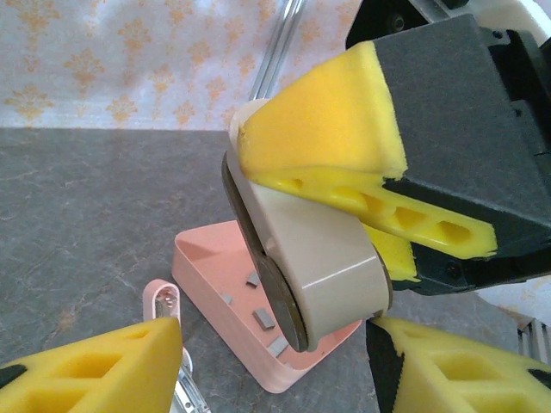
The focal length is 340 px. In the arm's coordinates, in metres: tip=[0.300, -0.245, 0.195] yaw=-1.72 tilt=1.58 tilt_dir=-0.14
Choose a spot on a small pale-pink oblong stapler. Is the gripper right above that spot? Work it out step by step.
Small pale-pink oblong stapler: at (318, 258)
Spot straight below the gripper: (275, 332)
Gap right in the image ~ 0.000 m
Gap up in the image ~ -0.004 m
Image right, in the arm's axes = (cos(yaw), sin(yaw)) = (cos(-1.72), sin(-1.72)) = (-0.149, -0.989)
Image up, in the arm's axes = (-sin(yaw), cos(yaw)) = (0.989, -0.149)
Move = gap right * image right + gap up * image up = 0.000 * (-0.149, -0.989) + (-0.004) * (0.989, -0.149) = (-0.004, 0.001) m
New position = tip + move = (0.300, -0.245) + (-0.004, 0.001) = (0.296, -0.244) m
Distance to move = sqrt((-0.004)**2 + 0.001**2) = 0.004 m
Lined up (within 0.02 m)? 0.004 < 0.02, so yes
